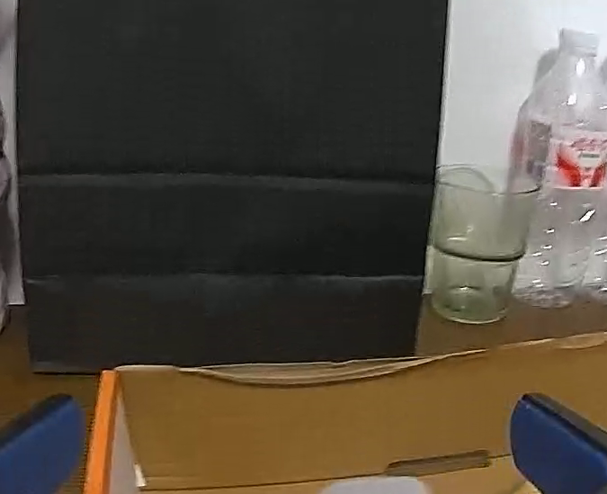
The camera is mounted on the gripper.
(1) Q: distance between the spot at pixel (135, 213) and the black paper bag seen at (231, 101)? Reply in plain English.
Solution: 87mm
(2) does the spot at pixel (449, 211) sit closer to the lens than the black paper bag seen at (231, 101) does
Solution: No
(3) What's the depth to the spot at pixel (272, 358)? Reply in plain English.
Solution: 431mm or so.
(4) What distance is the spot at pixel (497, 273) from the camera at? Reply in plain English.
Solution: 497mm.
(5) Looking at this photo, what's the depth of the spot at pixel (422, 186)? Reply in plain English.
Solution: The depth is 406mm.
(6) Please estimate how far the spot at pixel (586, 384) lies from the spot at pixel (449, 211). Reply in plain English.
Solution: Close to 187mm.
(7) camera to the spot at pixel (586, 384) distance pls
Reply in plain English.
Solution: About 342mm.
